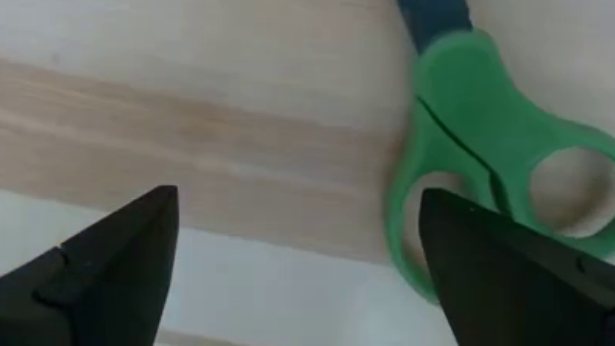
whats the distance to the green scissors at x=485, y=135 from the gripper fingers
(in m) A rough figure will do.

0.04

